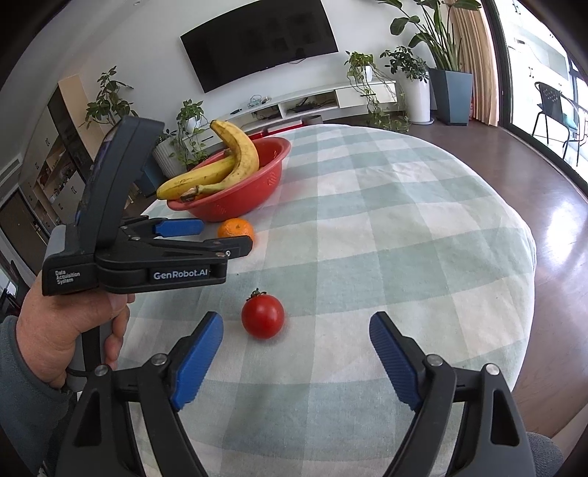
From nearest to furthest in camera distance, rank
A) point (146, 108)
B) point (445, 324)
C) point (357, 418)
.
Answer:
point (357, 418) < point (445, 324) < point (146, 108)

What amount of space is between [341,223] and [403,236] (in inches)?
2.56

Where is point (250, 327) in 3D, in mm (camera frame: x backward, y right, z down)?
(-150, -32, 52)

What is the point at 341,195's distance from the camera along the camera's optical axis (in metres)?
0.26

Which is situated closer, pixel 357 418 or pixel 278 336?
pixel 357 418

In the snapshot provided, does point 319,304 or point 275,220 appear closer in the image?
point 319,304

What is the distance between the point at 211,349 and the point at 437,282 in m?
0.16

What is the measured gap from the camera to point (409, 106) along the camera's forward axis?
1.44 metres

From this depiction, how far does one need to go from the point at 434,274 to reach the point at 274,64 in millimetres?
2200

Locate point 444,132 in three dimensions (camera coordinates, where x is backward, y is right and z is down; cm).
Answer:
(-134.6, 122.7, -100.3)

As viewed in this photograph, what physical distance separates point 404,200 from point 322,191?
10.4 cm

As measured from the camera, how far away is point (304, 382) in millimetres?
132

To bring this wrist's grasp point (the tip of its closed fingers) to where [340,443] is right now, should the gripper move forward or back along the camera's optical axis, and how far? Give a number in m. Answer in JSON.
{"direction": "back", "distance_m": 0.033}

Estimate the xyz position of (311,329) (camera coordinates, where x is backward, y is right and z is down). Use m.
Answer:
(-0.159, 0.012, 0.055)

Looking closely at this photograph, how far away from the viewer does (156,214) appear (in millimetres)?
412

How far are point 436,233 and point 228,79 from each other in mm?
2271

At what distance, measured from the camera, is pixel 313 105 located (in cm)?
170.6

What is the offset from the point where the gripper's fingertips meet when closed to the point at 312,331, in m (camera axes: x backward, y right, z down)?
(-0.029, 0.011, 0.020)

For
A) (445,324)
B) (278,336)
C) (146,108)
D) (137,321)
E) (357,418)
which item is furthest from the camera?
(146,108)

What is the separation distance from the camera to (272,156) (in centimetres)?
33.6

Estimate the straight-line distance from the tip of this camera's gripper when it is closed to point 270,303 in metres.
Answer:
0.03

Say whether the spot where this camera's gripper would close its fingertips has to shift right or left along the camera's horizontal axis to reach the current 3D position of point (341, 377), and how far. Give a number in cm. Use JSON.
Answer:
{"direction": "right", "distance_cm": 2.9}

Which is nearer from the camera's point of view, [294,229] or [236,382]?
[236,382]

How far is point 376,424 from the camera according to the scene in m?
0.10

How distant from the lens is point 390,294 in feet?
0.52

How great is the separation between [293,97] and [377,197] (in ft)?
5.84

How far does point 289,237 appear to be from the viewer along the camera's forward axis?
9.25 inches
